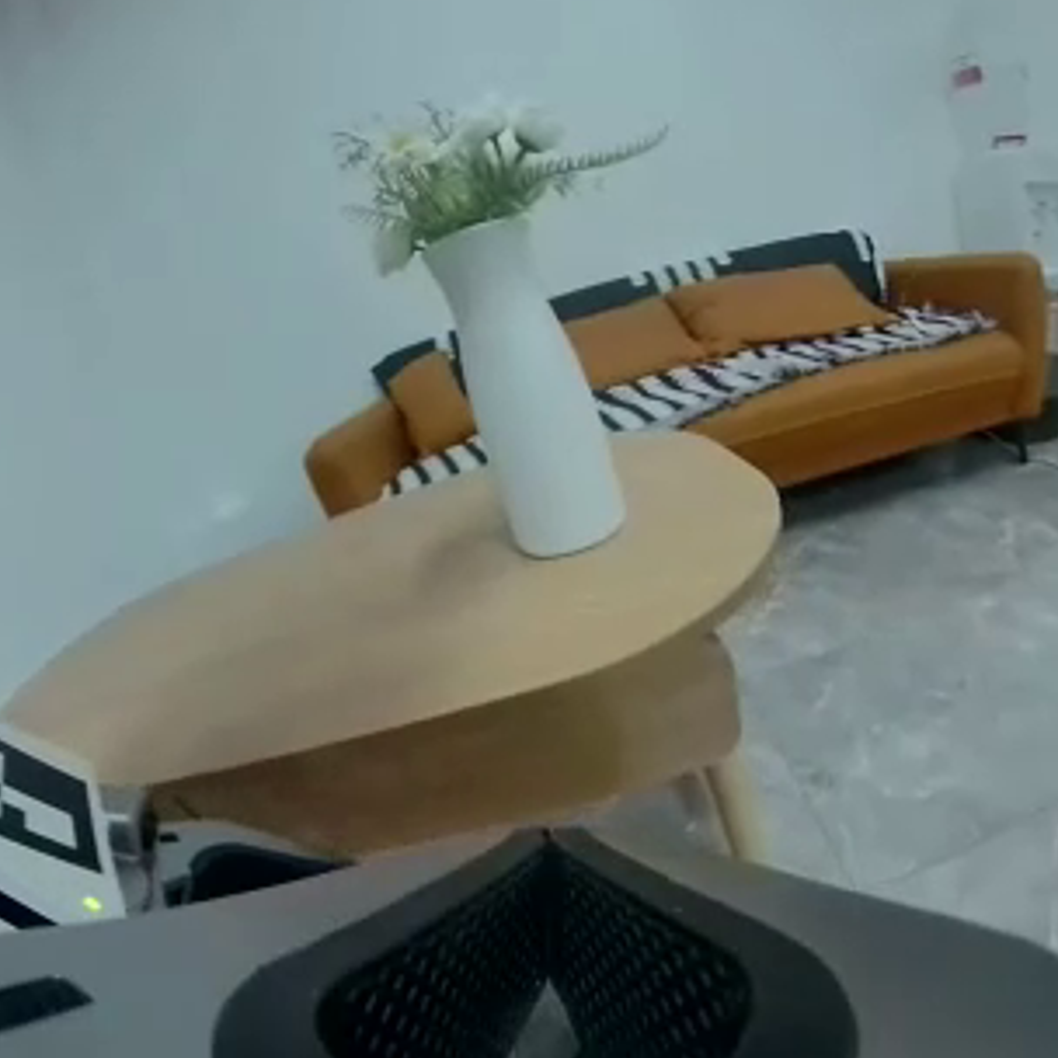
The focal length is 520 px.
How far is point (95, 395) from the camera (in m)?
1.218
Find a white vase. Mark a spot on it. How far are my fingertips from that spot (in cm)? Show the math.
Where the fingertips would meet: pixel (529, 821), depth: about 10.7 cm
White vase: pixel (544, 436), depth: about 35.1 cm
Forward = object depth - fingertip depth = 35.1 - 10.7 = 24.4 cm
Right of the fingertips: about -0.5 cm
Down from the fingertips: about -14.6 cm
Straight-line distance = sqrt(forward^2 + right^2 + down^2) = sqrt(24.4^2 + (-0.5)^2 + (-14.6)^2) = 28.4 cm
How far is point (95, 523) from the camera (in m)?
1.176
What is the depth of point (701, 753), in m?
0.332
